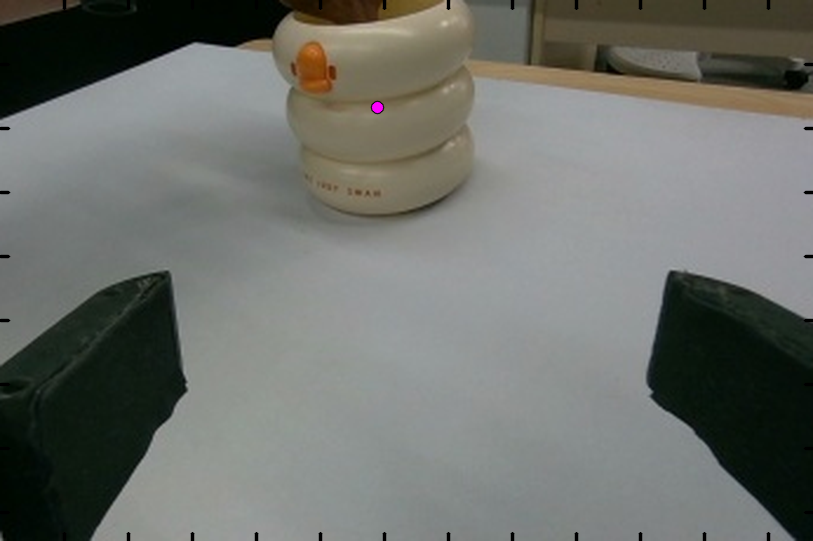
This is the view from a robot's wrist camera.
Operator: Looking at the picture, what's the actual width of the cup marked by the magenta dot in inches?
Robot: 3.9 inches
